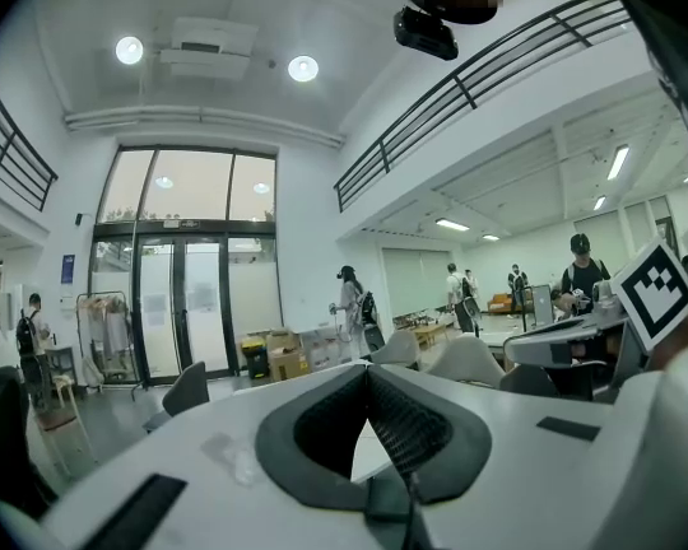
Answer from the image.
If I'm looking through this camera, how far away is pixel (430, 371)? No need to be exact. Tell me briefly.
Looks like 1.0 m.
What is the depth value of pixel (389, 327)? No need to be exact. Tell me briefly.
4.2 m or so.
For pixel (274, 279) and pixel (282, 372), whose distance to the camera is larger? Tell me briefly.
Farther: pixel (274, 279)
Estimate the camera's range to pixel (475, 262). No need to be exact. Answer in a sentence.
It's about 5.7 m away.
how far is pixel (282, 372) from pixel (475, 262) in real life
No need to be exact. Tell me briefly.
Roughly 6.6 m in a straight line.
Which would the camera see as farther away: pixel (287, 204) or pixel (456, 250)? Answer in a sentence.
Pixel (456, 250) is farther.
how far pixel (456, 250) from pixel (430, 371)
No need to be exact. Answer in a sentence.
The distance is about 6.3 m.
